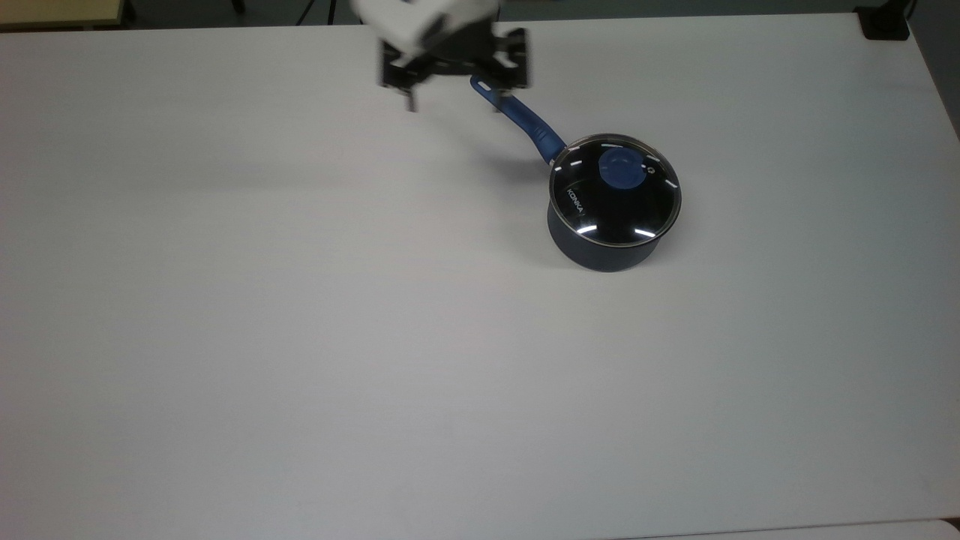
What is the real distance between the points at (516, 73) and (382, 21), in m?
0.180
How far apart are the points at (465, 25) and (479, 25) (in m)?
0.016
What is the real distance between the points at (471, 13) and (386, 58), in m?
0.122
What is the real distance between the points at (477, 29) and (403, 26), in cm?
8.8
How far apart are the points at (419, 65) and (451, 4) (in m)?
0.148
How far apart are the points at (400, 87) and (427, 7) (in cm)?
16.7
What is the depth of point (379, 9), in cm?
52.0
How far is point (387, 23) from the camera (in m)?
0.518
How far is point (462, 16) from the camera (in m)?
0.541
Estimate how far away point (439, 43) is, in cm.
58.5
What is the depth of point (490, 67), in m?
0.664
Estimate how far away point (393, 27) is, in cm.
51.7
